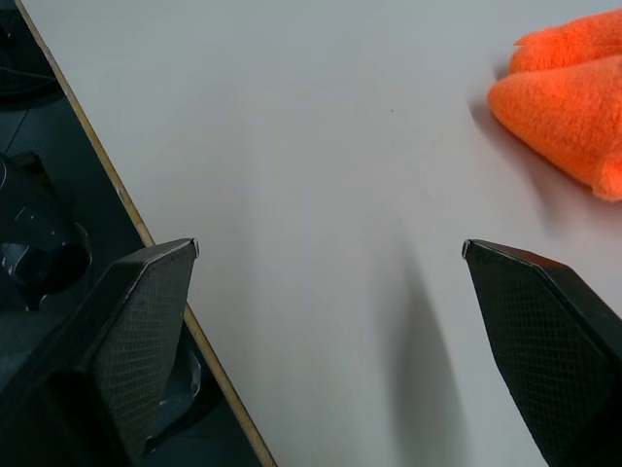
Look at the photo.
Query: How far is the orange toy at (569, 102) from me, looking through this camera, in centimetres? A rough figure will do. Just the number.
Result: 14
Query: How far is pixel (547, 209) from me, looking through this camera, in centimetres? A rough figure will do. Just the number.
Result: 15
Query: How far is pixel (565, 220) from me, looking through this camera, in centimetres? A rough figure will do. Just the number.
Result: 15
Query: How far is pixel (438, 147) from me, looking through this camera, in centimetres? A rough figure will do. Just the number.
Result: 17
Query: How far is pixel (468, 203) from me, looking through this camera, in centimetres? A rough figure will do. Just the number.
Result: 16
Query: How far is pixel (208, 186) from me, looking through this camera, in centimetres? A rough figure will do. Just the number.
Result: 16
